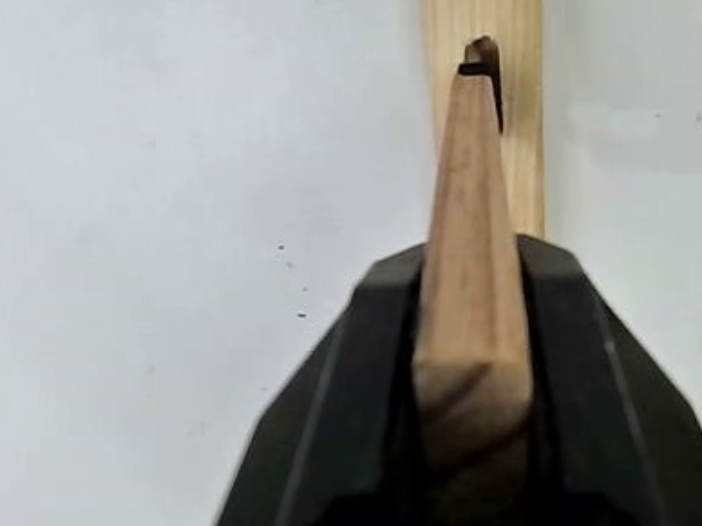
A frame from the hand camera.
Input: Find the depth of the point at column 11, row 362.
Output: 26.9 centimetres, roughly.
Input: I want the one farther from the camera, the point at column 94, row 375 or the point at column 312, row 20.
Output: the point at column 94, row 375
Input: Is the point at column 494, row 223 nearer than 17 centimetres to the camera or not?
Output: yes
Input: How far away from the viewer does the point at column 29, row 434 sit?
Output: About 28.8 centimetres from the camera.
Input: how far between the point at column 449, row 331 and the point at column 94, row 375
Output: About 24.0 centimetres apart.
